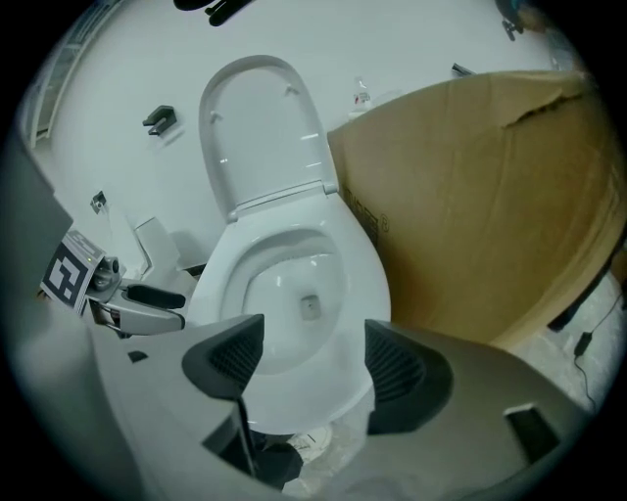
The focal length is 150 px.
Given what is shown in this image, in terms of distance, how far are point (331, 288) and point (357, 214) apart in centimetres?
23.4

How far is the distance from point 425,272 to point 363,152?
0.253m

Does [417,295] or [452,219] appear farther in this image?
[417,295]

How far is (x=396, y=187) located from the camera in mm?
193

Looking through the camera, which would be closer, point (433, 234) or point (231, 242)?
point (433, 234)

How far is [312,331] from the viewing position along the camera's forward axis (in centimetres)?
40.1

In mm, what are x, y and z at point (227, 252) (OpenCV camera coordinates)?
(-217, 16, 334)

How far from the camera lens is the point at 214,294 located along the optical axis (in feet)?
0.780

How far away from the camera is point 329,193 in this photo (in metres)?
0.450

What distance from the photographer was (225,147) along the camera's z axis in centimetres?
38.5

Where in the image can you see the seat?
(364,294)

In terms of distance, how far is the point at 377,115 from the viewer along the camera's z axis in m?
0.177

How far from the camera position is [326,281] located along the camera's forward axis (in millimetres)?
456

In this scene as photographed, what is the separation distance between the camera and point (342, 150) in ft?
1.266

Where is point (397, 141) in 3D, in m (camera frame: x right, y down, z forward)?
(0.109, -0.141, 0.157)

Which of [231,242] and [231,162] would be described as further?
[231,162]

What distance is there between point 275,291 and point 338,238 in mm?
287

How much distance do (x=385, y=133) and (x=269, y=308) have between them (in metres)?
0.483
